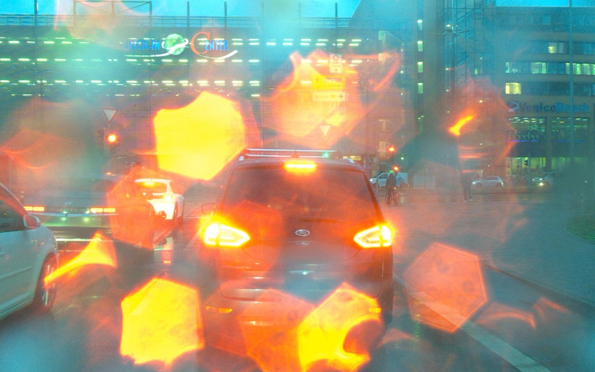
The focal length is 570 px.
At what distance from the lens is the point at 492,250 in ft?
37.1

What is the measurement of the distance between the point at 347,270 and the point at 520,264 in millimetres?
6102

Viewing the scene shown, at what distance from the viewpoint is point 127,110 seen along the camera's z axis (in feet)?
83.7

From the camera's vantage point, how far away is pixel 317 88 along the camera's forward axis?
2462cm

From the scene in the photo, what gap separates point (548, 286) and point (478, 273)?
4.05 feet

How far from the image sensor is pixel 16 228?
5.64m

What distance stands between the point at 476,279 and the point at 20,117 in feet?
270

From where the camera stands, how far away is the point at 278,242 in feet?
15.4

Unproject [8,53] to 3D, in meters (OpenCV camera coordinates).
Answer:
(-40.56, -17.64, 78.80)

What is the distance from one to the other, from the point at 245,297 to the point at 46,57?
84140 millimetres

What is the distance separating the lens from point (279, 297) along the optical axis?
4632mm

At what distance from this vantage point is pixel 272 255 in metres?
4.67

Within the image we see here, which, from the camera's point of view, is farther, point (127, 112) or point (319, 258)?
point (127, 112)

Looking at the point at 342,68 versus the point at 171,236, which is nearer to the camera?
the point at 171,236

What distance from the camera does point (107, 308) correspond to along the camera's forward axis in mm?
9734

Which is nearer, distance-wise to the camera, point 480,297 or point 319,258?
point 319,258

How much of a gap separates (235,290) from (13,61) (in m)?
86.1

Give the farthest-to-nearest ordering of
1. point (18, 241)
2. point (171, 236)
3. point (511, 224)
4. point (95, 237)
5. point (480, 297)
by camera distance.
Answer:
1. point (171, 236)
2. point (511, 224)
3. point (95, 237)
4. point (480, 297)
5. point (18, 241)

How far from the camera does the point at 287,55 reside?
88.2 feet

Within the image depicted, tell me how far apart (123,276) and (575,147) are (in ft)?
65.4

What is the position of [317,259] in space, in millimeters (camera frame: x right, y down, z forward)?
(163, 577, 4689)

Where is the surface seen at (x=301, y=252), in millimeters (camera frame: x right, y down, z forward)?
(30, 518, 4636)

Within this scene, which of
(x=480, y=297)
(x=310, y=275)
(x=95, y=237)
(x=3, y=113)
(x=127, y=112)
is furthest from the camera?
(x=3, y=113)
